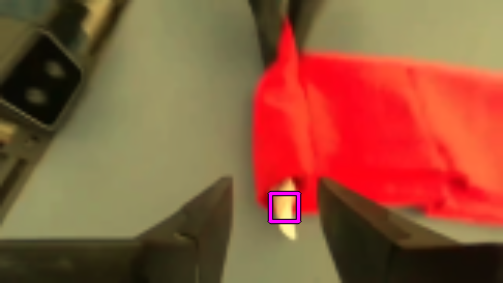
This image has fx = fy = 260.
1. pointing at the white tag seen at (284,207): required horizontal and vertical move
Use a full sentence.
Getting the TCP in line with the white tag seen at (284,207) takes 0.006 m right and 0.025 m down.
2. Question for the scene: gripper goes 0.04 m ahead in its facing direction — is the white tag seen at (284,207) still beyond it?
no
